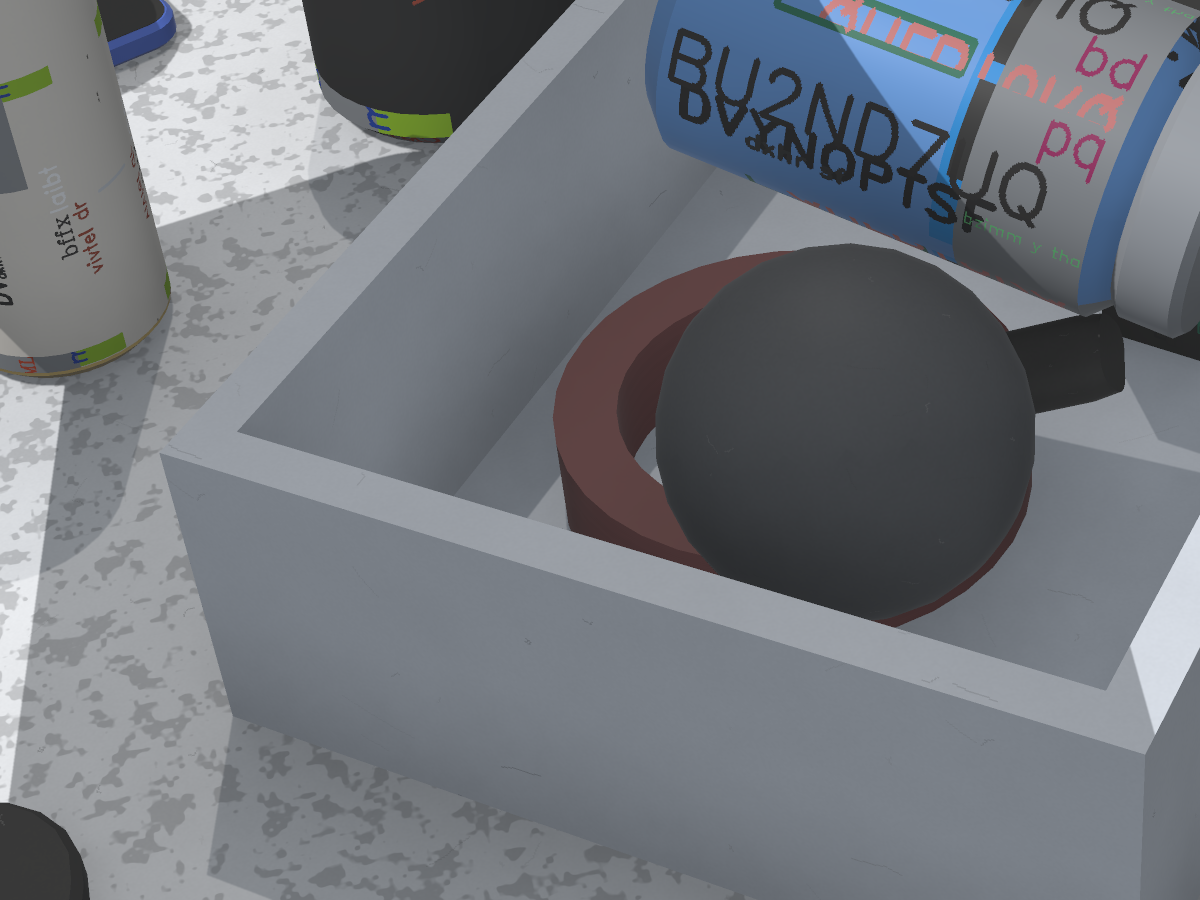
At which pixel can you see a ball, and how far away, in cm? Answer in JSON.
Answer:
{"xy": [846, 430], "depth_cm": 50.7}

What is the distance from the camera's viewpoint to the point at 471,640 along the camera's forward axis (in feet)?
1.747

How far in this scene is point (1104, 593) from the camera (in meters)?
0.589

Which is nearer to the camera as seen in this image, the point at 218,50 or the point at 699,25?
the point at 699,25

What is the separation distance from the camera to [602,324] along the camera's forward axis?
63.5 centimetres

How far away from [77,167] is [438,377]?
0.104m

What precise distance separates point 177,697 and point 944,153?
0.654ft

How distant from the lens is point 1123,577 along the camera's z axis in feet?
1.942

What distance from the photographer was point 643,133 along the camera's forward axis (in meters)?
0.673

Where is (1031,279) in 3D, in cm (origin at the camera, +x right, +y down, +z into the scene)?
(8.6, -3.4, 55.9)

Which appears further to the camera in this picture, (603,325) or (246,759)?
(603,325)

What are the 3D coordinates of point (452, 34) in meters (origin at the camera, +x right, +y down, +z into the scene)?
(-0.038, -0.106, 0.713)

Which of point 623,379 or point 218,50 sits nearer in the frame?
point 623,379

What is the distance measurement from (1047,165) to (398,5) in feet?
0.734

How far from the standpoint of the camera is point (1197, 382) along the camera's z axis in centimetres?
63.6

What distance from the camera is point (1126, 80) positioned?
1.762 feet

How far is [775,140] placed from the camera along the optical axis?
0.567 metres

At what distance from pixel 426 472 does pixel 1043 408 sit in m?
0.136
